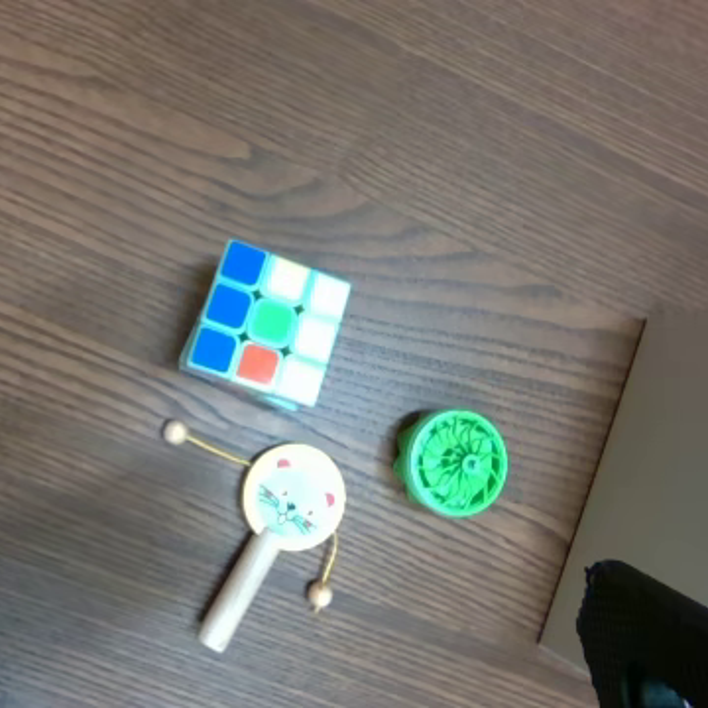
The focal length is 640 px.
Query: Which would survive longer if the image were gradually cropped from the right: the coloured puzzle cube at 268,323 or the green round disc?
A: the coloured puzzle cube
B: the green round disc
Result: A
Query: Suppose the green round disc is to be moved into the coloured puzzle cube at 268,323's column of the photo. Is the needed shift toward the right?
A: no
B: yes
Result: A
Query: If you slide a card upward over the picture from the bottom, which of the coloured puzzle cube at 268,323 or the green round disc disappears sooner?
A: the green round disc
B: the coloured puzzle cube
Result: A
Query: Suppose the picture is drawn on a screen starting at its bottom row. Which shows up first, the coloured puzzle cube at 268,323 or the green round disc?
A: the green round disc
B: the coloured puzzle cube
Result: A
